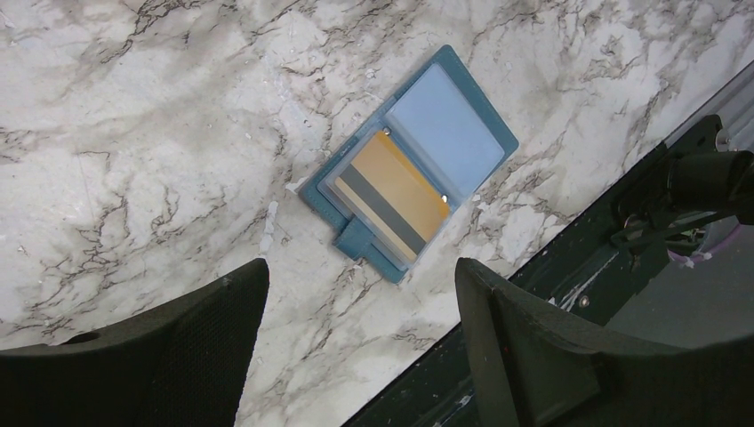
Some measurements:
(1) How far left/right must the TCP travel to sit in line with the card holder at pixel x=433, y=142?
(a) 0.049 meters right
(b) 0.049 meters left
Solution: (a) 0.049 meters right
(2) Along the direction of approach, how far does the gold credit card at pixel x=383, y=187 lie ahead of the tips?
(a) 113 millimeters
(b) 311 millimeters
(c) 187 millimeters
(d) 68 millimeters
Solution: (a) 113 millimeters
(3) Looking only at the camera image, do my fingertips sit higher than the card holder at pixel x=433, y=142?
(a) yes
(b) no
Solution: (b) no
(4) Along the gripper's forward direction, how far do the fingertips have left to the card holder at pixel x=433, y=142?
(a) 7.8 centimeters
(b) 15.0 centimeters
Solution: (b) 15.0 centimeters
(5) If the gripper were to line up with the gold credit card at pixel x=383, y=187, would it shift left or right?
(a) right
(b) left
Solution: (a) right
